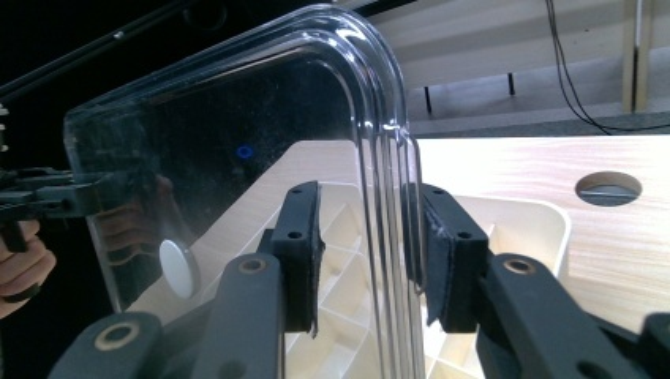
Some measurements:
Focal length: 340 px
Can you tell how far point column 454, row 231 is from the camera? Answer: 7.6 cm
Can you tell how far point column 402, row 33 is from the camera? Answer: 157.6 cm
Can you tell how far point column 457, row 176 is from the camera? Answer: 43.4 cm
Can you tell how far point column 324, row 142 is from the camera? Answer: 14.7 cm
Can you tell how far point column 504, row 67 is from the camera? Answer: 144.7 cm
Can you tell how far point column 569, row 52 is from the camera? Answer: 126.9 cm
